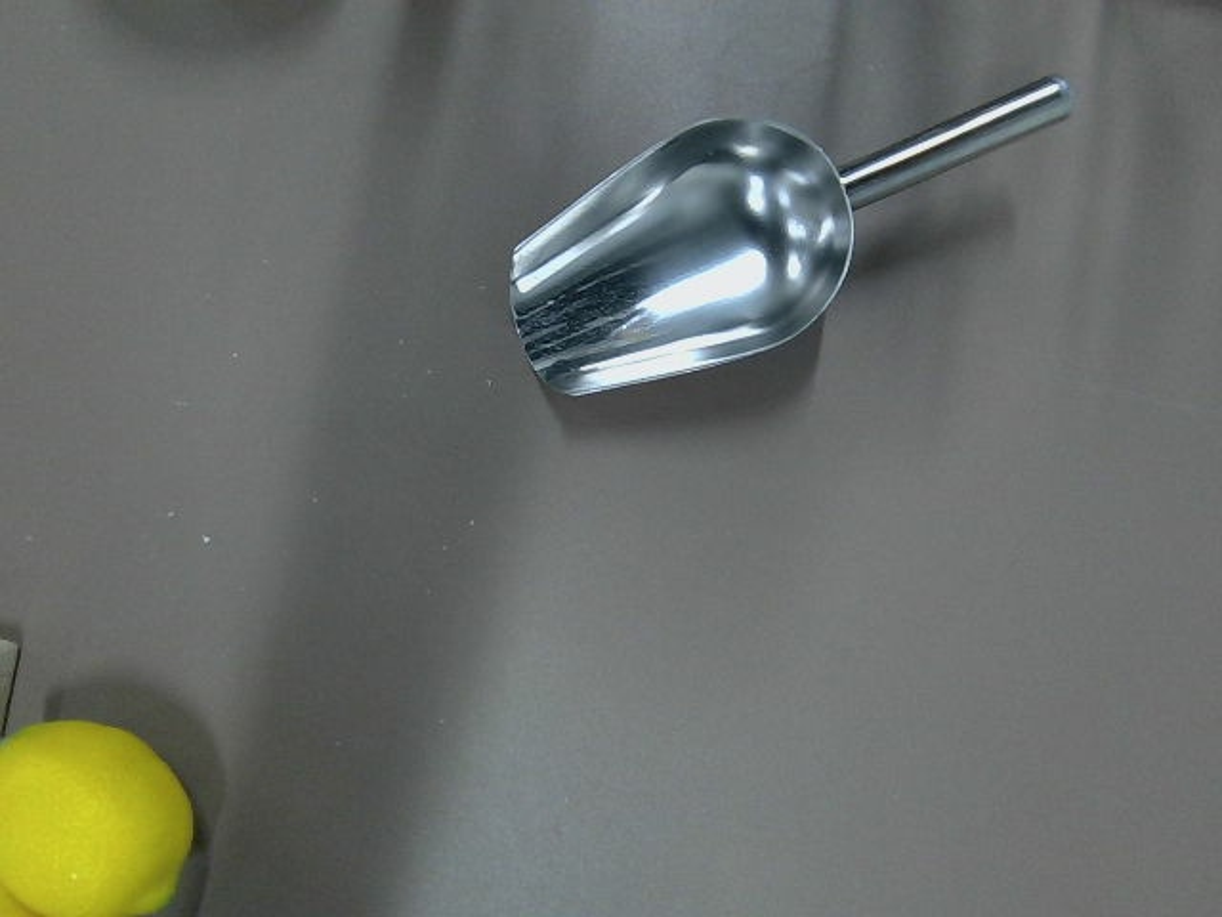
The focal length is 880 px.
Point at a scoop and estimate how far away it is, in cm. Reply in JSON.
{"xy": [688, 258], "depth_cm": 36.9}
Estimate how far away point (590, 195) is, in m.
0.375
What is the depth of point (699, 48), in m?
0.405
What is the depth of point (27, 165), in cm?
40.6
